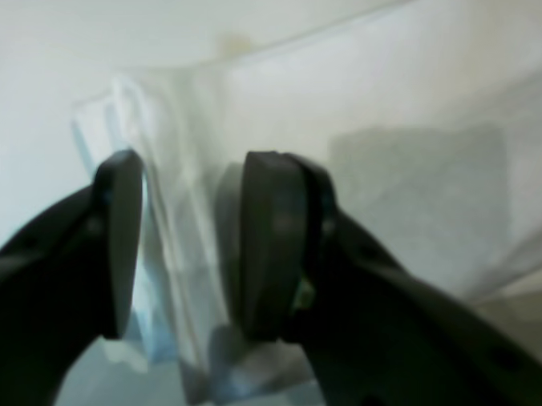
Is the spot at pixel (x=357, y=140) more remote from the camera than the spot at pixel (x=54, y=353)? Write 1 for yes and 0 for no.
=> 1
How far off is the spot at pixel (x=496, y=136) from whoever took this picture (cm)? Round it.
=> From the lens, the spot at pixel (x=496, y=136) is about 17 centimetres away.
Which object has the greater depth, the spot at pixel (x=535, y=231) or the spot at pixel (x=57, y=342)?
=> Between the spot at pixel (x=535, y=231) and the spot at pixel (x=57, y=342), the one lying at greater depth is the spot at pixel (x=535, y=231).
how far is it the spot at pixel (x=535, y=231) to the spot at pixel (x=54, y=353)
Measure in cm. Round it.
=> The segment joining the spot at pixel (x=535, y=231) and the spot at pixel (x=54, y=353) has a length of 17 centimetres.
